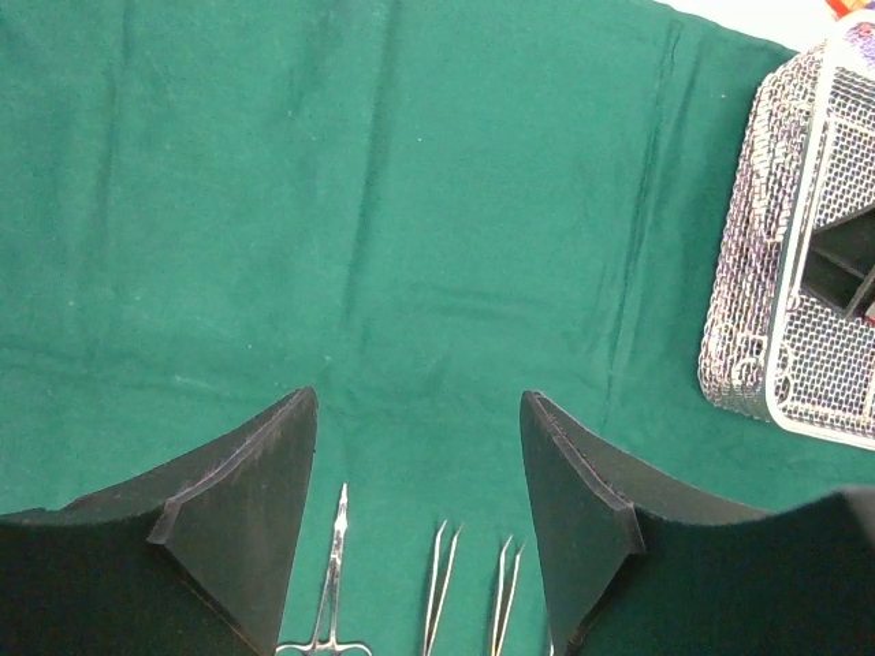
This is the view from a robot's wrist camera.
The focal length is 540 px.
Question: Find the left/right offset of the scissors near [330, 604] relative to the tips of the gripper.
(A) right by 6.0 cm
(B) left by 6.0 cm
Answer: (B) left by 6.0 cm

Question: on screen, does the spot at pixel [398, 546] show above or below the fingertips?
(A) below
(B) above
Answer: (A) below

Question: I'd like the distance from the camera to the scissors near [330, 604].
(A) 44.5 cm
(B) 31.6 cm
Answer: (B) 31.6 cm

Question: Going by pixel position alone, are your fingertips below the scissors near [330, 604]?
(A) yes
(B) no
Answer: (B) no

